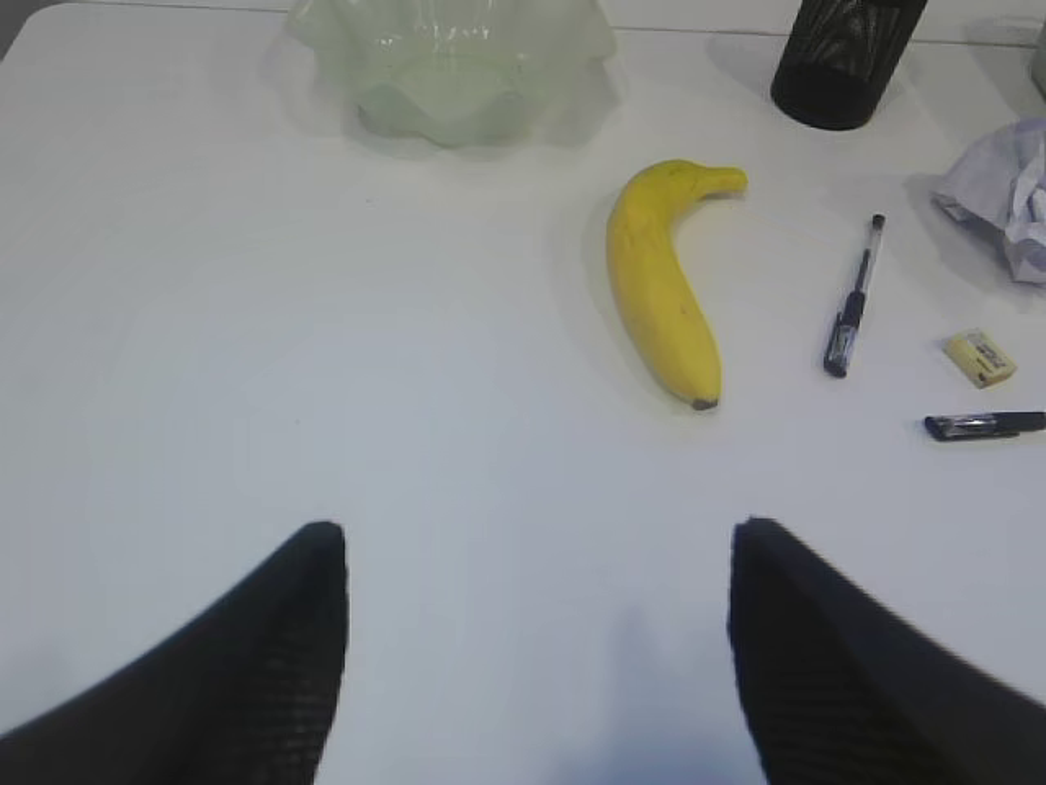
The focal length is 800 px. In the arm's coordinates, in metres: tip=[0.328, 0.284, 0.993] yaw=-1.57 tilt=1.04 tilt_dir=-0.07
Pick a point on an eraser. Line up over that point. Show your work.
Eraser: pixel (971, 350)
Where the gripper would land: below the picture
Error right in the picture ≈ 0.278 m
Error up in the picture ≈ 0.245 m
Picture right, in the arm's axes = (cos(yaw), sin(yaw)) = (cos(-1.57), sin(-1.57)) = (0.001, -1.000)
Picture up, in the arm's axes = (-sin(yaw), cos(yaw)) = (1.000, 0.001)
Move = error right * picture right + error up * picture up = 0.278 * (0.001, -1.000) + 0.245 * (1.000, 0.001) = (0.245, -0.278) m
Goal = tip + move = (0.328, 0.284) + (0.245, -0.278) = (0.573, 0.006) m
Distance to move = sqrt(0.245^2 + (-0.278)^2) = 0.371 m
Lined up before the move (within 0.02 m)? 0.371 >= 0.02, so no
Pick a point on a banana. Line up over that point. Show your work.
Banana: pixel (670, 331)
Where the gripper would land: below the picture
Error right in the picture ≈ 0.097 m
Error up in the picture ≈ 0.227 m
Picture right, in the arm's axes = (cos(yaw), sin(yaw)) = (cos(-1.57), sin(-1.57)) = (0.001, -1.000)
Picture up, in the arm's axes = (-sin(yaw), cos(yaw)) = (1.000, 0.001)
Move = error right * picture right + error up * picture up = 0.097 * (0.001, -1.000) + 0.227 * (1.000, 0.001) = (0.227, -0.097) m
Goal = tip + move = (0.328, 0.284) + (0.227, -0.097) = (0.555, 0.187) m
Distance to move = sqrt(0.227^2 + (-0.097)^2) = 0.247 m
Lined up before the move (within 0.02 m)? 0.247 >= 0.02, so no
